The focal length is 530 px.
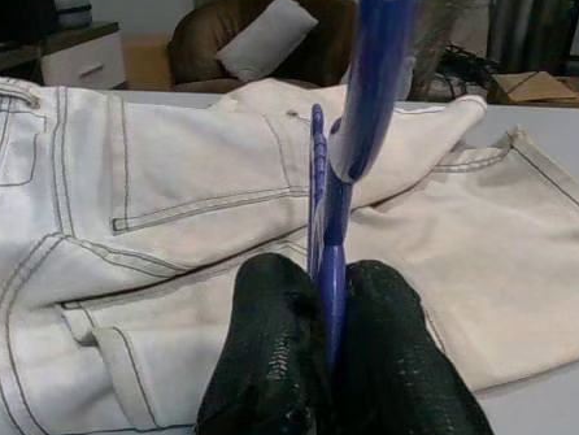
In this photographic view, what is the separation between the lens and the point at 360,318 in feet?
0.249

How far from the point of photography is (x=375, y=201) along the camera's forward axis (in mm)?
383

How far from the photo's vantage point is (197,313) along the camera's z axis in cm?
25.3

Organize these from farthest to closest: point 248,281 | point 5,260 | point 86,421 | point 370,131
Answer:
point 5,260 → point 86,421 → point 248,281 → point 370,131

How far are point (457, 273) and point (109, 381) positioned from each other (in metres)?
0.199

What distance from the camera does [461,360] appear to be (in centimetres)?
24.1

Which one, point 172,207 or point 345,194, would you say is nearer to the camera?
point 345,194

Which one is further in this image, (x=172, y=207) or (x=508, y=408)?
(x=172, y=207)

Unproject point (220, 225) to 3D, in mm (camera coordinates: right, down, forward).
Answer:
(-42, 5, 316)

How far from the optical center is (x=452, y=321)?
0.263m

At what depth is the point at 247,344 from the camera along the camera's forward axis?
0.068 metres

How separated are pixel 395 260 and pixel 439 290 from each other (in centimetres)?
3.5

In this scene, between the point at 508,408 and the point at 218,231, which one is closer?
the point at 508,408

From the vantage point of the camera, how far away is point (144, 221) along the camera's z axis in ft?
1.043

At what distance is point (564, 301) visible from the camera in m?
0.285

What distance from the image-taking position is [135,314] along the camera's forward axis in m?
0.254

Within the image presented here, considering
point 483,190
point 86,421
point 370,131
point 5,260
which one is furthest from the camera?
point 483,190

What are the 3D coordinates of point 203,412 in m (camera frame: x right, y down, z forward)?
(-0.011, 0.025, 0.065)

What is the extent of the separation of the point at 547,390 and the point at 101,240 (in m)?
0.246

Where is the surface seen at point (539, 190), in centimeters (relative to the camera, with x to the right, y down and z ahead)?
(18.6, -2.0, 39.4)

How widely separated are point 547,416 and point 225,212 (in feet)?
0.664

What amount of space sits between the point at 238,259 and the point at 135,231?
6.6cm

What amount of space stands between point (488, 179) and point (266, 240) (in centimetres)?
21.1
